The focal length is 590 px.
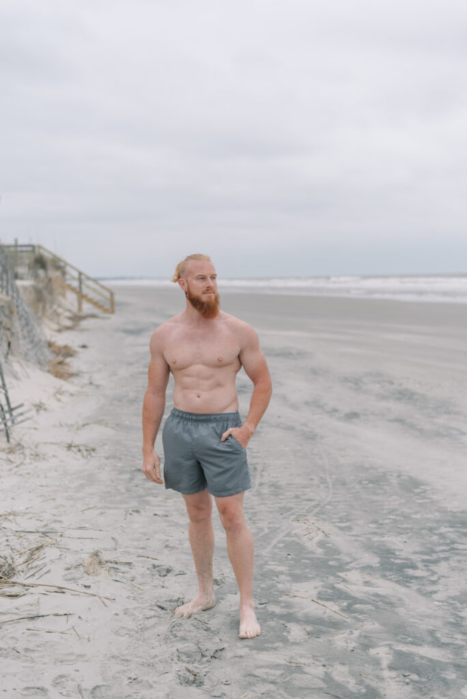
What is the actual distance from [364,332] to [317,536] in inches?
542

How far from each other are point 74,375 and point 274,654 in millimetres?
8298

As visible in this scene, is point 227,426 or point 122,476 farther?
point 122,476

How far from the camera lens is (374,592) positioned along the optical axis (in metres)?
3.68

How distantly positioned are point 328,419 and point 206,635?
5.18m

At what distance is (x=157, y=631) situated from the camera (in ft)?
10.6

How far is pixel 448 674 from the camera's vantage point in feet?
9.46

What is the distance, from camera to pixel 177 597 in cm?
360

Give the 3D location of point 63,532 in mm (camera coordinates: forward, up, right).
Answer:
(4406, -1358, -1262)

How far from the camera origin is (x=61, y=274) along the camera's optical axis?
2606 cm

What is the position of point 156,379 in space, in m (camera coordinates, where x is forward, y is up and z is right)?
(3.37, -0.17, -0.44)

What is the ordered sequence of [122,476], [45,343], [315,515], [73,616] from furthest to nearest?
[45,343], [122,476], [315,515], [73,616]

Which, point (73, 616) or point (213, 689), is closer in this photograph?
point (213, 689)

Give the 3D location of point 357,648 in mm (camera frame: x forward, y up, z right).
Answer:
(3086, -1549, 643)

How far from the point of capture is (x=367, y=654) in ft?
9.93

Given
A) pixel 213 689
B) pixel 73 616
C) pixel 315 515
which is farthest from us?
pixel 315 515

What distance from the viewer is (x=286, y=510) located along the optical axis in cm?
503

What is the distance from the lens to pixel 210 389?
321 cm

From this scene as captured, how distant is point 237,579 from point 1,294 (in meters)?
7.60

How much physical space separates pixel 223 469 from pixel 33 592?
1.47 metres

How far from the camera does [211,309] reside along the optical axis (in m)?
3.21

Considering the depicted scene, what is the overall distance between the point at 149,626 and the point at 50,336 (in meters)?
12.9

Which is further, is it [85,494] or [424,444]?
[424,444]
